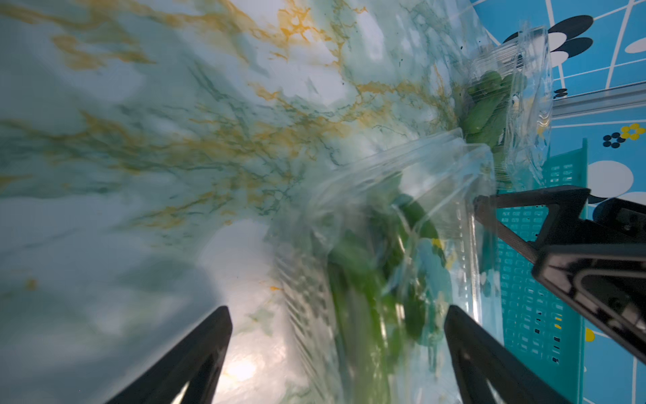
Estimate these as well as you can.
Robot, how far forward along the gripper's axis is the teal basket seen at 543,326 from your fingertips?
Roughly 10.1 centimetres

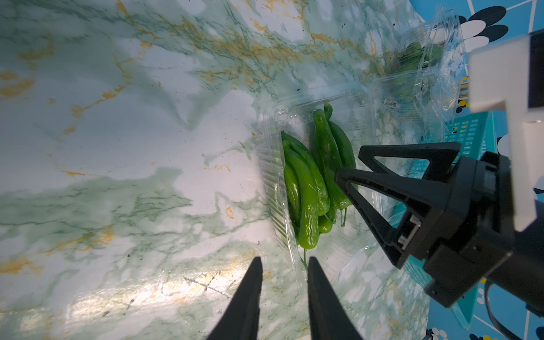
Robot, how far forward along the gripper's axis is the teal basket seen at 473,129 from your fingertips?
Roughly 27.2 centimetres

